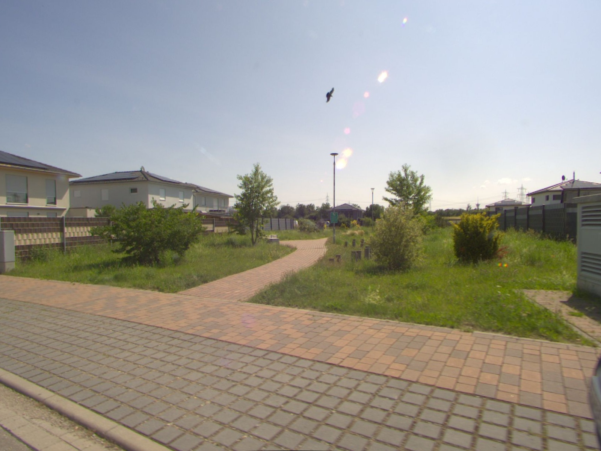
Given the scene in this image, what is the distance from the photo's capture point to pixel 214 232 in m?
24.0

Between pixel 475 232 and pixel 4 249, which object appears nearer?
pixel 475 232

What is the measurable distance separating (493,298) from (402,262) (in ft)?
13.6

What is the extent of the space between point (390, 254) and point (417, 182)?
1573 centimetres

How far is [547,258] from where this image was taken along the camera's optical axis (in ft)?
33.0

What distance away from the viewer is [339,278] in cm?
880

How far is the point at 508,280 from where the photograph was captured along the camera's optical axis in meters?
8.14

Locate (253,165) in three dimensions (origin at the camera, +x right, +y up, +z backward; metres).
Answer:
(-2.67, 3.26, -20.71)

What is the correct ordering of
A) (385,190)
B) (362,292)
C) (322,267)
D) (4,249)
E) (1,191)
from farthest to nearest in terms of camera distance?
(1,191)
(385,190)
(4,249)
(322,267)
(362,292)

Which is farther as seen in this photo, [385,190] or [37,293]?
[385,190]

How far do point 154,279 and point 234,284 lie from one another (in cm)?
196

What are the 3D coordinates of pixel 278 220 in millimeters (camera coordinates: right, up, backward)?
(-2539, 546, -41594)

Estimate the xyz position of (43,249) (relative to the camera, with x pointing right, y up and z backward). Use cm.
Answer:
(-1003, -89, -1405)

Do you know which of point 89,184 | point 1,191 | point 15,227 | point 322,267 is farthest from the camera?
point 89,184

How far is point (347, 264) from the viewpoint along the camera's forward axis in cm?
1098

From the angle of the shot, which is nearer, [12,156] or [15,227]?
[15,227]

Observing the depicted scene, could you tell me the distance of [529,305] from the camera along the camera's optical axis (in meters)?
5.68

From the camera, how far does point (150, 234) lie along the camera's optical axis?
472 inches

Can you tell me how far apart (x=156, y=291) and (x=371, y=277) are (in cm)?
494

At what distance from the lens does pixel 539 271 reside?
9061mm

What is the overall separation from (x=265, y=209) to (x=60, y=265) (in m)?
11.1

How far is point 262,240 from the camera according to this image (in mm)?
22102

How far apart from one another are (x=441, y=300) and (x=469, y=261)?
17.7 feet
